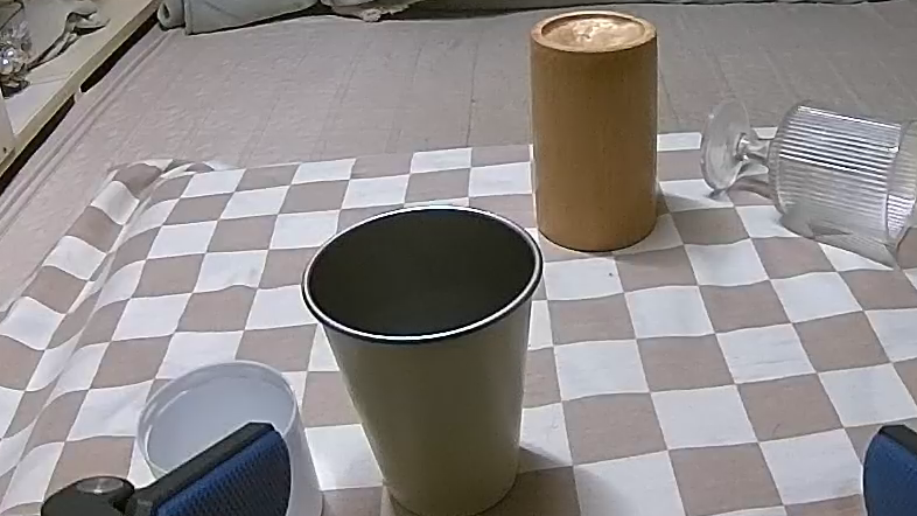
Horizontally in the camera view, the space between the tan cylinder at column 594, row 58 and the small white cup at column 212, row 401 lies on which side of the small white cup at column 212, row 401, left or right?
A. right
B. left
A

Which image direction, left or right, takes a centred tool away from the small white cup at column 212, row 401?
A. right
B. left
A

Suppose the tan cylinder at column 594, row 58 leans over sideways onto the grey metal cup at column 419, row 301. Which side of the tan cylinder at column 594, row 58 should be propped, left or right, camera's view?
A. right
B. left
B

